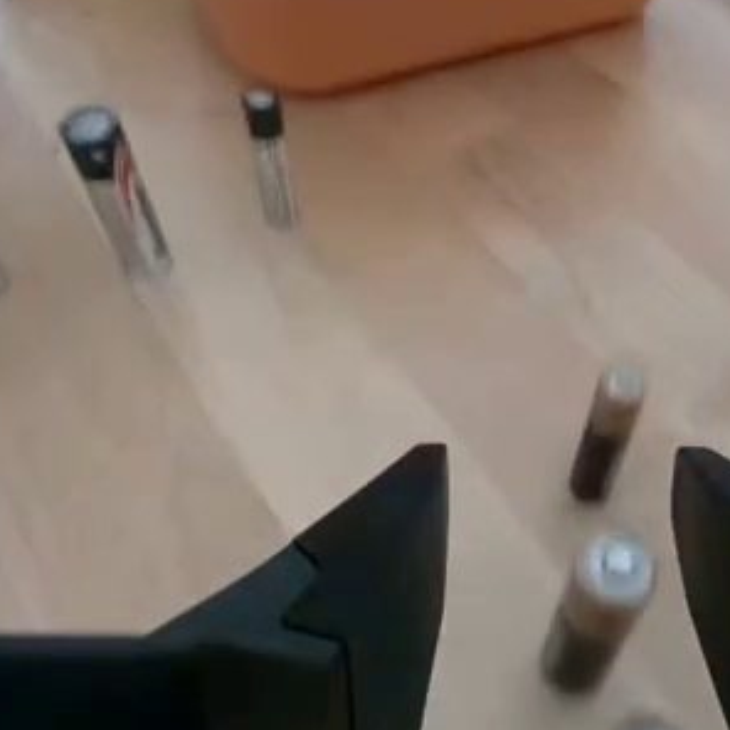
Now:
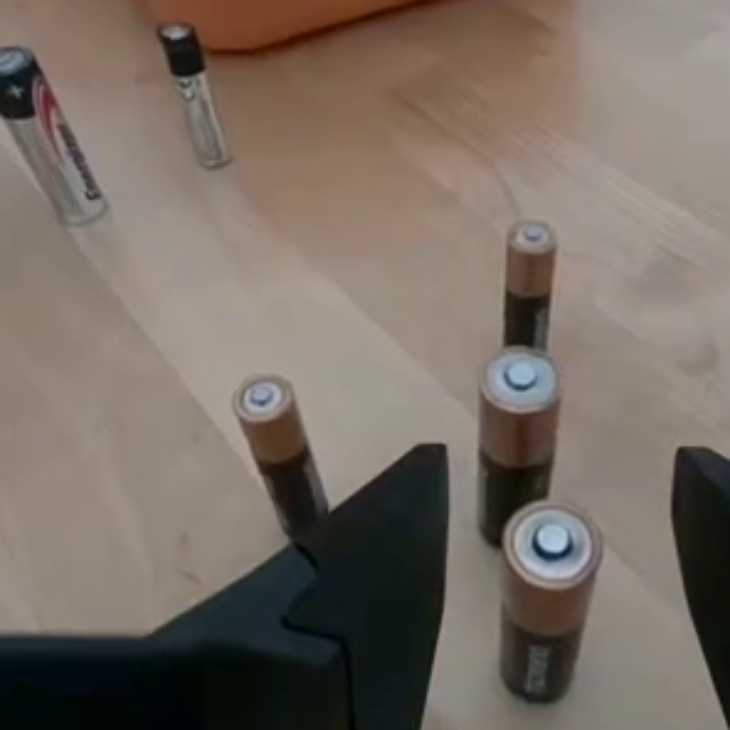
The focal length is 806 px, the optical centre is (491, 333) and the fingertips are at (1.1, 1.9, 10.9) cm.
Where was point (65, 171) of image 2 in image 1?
[136, 230]
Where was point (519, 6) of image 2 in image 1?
[595, 64]
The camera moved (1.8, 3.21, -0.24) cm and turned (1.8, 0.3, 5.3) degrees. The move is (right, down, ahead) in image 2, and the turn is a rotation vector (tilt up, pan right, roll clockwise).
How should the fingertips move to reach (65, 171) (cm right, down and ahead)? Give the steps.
In image 1: (136, 230)
Lens distortion: small
With the camera's turn undone = (136, 230) rotated by (-1.8, -0.3, -5.3) degrees = (125, 289)
Shift in y = 289 - 171 = 118 px
Pixels from centre = 289 - 333 = -44 px
Depth = (focal length × move down - pixels from centre × move ahead) / shift = (806 × 3.21 - (-44) × (-0.24)) / 118 = (2587.26 - 10.56) / 118 = 2576.7 / 118 = 21.8 cm
Right of the camera = (x - centre x) × depth / focal length = (65 - 491) × 21.8 / 806 = -11.5 cm
Down from the camera = (y - centre y) × depth / focal length = (171 - 333) × 21.8 / 806 = -4.4 cm
Offset = (right, down, depth) - fingertips = (-11.5, -4.4, 21.8) - (1.1, 1.9, 10.9) = (-12.6, -6.3, 10.9) cm
If I closed now, would that point be between the fingertips? no
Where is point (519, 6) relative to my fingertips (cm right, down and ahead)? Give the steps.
In image 1: (595, 64)
Lens distortion: small
With the camera's turn undone = (595, 64) rotated by (-1.8, -0.3, -5.3) degrees = (566, 84)
Shift in y = 84 - 6 = 78 px
Pixels from centre = 84 - 333 = -249 px
Depth = (focal length × move down - pixels from centre × move ahead) / shift = (806 × 3.21 - (-249) × (-0.24)) / 78 = (2587.26 - 59.76) / 78 = 2527.5 / 78 = 32.4 cm
Right of the camera = (x - centre x) × depth / focal length = (519 - 491) × 32.4 / 806 = 1.1 cm
Down from the camera = (y - centre y) × depth / focal length = (6 - 333) × 32.4 / 806 = -13.1 cm
Offset = (right, down, depth) - fingertips = (1.1, -13.1, 32.4) - (1.1, 1.9, 10.9) = (0.0, -15.0, 21.5) cm
If I closed now, would that point be between the fingertips? no
